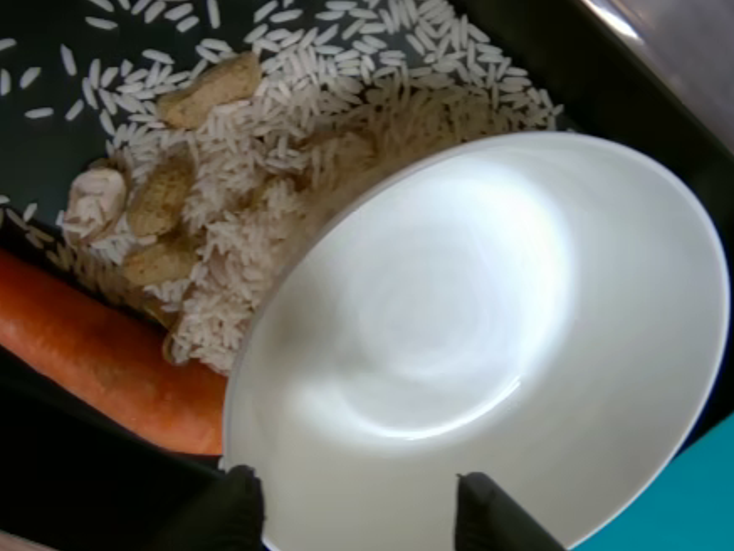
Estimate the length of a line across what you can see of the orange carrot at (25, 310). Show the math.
Actual size ≈ 2.2 cm
Edges: (3, 346), (48, 274)
Size in pixels = √((48 − 3)² + (346 − 274)²) = 85 px
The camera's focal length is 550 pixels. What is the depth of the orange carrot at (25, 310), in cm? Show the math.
Depth = focal length × actual size ÷ size in pixels = 550 × 2.2 ÷ 85 = 14.2 cm
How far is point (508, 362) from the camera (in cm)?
17.0
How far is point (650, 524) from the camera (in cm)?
22.8
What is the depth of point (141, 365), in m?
0.150
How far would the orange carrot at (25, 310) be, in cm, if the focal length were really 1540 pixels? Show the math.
Depth = focal length × actual size ÷ size in pixels = 1540 × 2.2 ÷ 85 = 39.9 cm
